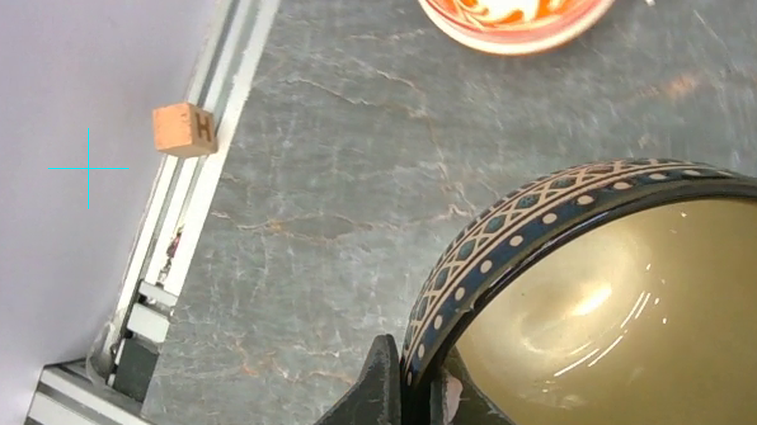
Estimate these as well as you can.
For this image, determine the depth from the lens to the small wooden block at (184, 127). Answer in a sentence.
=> The depth of the small wooden block at (184, 127) is 375 millimetres.
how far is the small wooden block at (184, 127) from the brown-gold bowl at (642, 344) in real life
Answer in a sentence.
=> The estimated distance from the small wooden block at (184, 127) to the brown-gold bowl at (642, 344) is 334 millimetres.
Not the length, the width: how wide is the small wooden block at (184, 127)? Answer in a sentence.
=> To fit around the small wooden block at (184, 127), the fingers should spread 42 millimetres.
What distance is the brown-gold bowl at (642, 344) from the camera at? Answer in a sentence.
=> The brown-gold bowl at (642, 344) is at a depth of 170 millimetres.
